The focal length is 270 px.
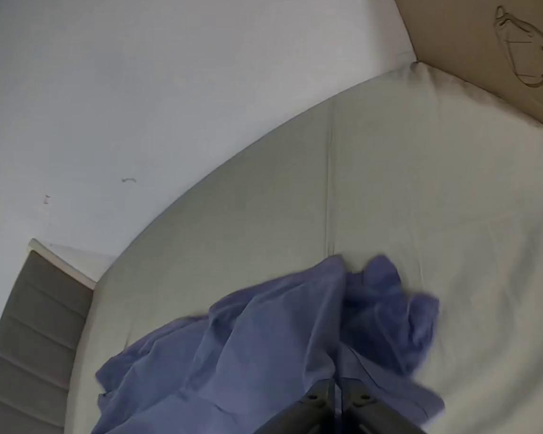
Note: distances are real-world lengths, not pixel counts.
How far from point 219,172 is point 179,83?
27.8 cm

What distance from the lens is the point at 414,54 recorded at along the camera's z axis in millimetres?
604

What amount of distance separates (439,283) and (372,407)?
0.18 metres

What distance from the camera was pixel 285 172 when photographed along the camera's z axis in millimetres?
516

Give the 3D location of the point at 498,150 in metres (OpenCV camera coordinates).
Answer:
(0.279, -0.103, 0.256)

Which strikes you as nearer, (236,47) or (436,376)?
(436,376)

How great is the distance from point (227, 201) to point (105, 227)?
65.5 centimetres

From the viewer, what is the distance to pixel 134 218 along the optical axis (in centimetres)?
92.9

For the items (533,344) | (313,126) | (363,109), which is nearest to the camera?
(533,344)

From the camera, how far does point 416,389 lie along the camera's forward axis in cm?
15.2

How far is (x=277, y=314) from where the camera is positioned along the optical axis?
0.892 feet

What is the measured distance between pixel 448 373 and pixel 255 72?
0.75 m

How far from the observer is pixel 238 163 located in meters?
0.71

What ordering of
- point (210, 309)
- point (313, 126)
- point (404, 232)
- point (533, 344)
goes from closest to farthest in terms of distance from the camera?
point (533, 344)
point (404, 232)
point (210, 309)
point (313, 126)

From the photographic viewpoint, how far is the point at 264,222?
1.445ft

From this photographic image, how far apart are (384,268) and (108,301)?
86.1 cm

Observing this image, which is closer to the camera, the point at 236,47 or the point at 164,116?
the point at 236,47

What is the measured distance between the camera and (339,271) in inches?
10.66

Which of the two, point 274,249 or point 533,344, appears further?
point 274,249

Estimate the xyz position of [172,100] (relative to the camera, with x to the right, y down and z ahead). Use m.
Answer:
(-0.287, -0.329, 0.700)

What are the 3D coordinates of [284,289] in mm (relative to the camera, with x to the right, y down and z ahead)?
(13, 82, 299)

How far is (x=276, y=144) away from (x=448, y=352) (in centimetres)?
57.5

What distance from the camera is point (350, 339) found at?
21.3cm
